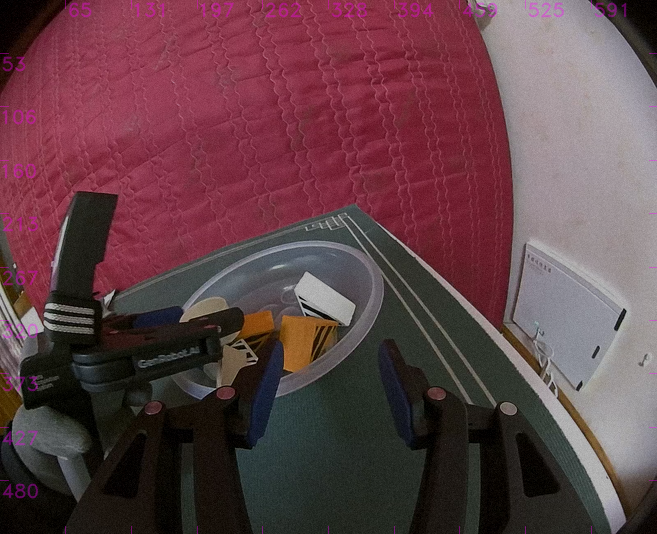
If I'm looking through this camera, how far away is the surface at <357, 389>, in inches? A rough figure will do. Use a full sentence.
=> The estimated depth of the surface at <357, 389> from the camera is 7 inches.
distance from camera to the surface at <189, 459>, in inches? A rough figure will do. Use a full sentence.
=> The range from the camera to the surface at <189, 459> is 5 inches.
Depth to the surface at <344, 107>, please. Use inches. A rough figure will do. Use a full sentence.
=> The camera is separated from the surface at <344, 107> by 17 inches.
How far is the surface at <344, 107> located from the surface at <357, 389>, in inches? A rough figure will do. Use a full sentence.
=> The distance from the surface at <344, 107> to the surface at <357, 389> is 19 inches.
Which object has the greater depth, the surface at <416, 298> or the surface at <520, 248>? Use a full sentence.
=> Between the surface at <416, 298> and the surface at <520, 248>, the greater distance from the camera belongs to the surface at <520, 248>.
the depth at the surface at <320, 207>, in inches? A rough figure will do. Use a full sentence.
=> In camera coordinates, the surface at <320, 207> has a depth of 20 inches.
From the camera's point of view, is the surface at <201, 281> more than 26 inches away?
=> No
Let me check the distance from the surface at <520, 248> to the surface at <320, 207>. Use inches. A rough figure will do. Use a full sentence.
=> Between the surface at <520, 248> and the surface at <320, 207>, the distance is 25 inches.
